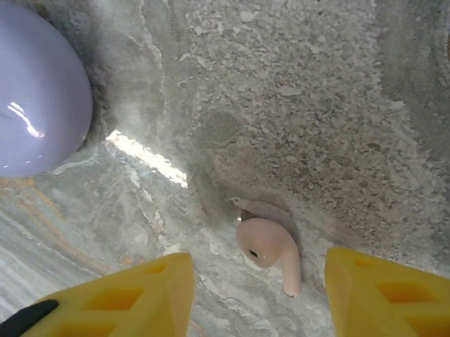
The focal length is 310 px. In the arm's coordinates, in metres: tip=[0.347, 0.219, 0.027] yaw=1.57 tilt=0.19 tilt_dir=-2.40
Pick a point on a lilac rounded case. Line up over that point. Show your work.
Lilac rounded case: at (36, 122)
Where the gripper would land: (259, 263)
Gap right in the picture ≈ -0.057 m
Gap up in the picture ≈ 0.044 m
Picture right, in the arm's axes = (cos(yaw), sin(yaw)) = (cos(1.57), sin(1.57)) = (0.001, 1.000)
Picture up, in the arm's axes = (-sin(yaw), cos(yaw)) = (-1.000, 0.001)
Move = gap right × picture right + gap up × picture up = -0.057 × (0.001, 1.000) + 0.044 × (-1.000, 0.001) = (-0.044, -0.057) m
Goal = tip + move = (0.347, 0.219) + (-0.044, -0.057) = (0.303, 0.162) m
Distance to move = √((-0.044)² + (-0.057)²) = 0.072 m
Lined up already (within 0.02 m)? 0.072 ≥ 0.02, so no
